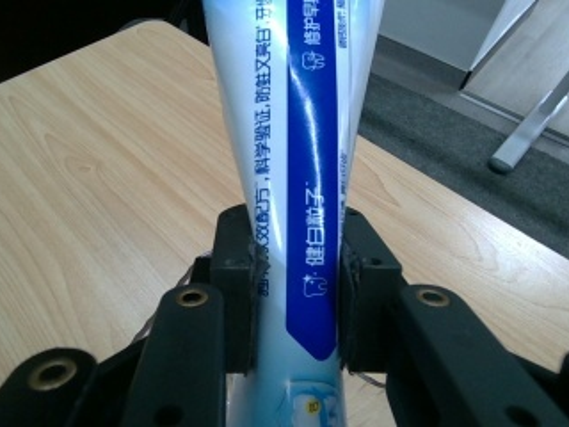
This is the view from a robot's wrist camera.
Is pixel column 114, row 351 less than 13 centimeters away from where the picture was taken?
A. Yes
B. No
B
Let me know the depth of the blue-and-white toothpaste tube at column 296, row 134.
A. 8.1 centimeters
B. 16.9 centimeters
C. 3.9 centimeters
A
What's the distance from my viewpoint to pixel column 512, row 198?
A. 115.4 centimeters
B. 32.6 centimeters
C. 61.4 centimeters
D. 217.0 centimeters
A
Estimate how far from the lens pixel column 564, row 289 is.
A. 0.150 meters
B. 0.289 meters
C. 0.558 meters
B
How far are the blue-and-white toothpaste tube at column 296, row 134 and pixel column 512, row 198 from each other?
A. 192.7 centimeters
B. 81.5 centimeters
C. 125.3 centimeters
C
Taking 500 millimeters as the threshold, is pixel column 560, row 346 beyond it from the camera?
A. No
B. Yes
A
